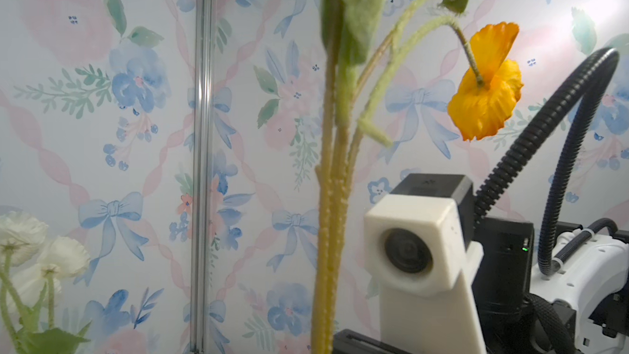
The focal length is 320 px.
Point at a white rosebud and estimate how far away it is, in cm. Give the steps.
Location: (12, 232)
Endpoints: (9, 212), (18, 264)
Size in the image = sqrt((18 - 9)^2 + (264 - 212)^2) = 53 px
Actual size ≈ 4.5 cm
Distance from the camera = focal length * actual size / size in the image = 320 * 4.5 / 53 = 27.2 cm
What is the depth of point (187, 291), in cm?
89.5
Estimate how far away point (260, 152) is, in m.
0.84
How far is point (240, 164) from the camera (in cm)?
86.0
